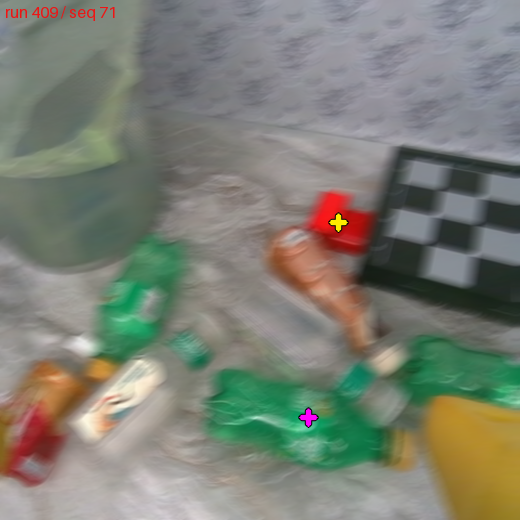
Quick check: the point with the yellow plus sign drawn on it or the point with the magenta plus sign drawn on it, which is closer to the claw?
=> The point with the magenta plus sign drawn on it
